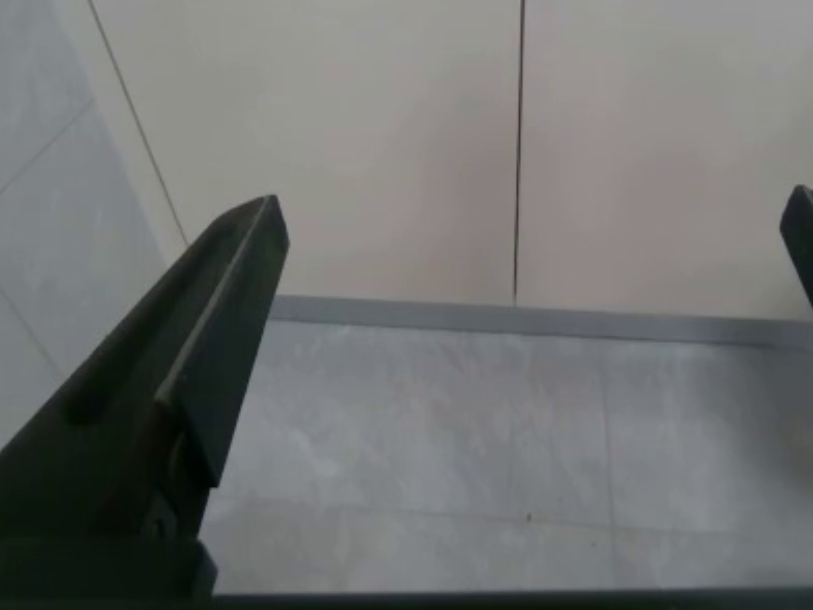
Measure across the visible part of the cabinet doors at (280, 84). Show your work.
Actual span ≈ 41.2 cm
Edges: (125, 84), (517, 84)
Span in pixels = 517 - 125 = 392 px
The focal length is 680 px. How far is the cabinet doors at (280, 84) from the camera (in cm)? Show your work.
Depth = focal length × actual span / span in pixels = 680 × 41.2 / 392 = 71.5 cm
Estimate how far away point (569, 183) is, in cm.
74.7
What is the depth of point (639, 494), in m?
0.833
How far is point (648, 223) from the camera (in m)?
0.775
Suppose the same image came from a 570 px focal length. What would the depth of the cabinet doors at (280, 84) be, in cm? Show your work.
Depth = focal length × actual span / span in pixels = 570 × 41.2 / 392 = 59.9 cm
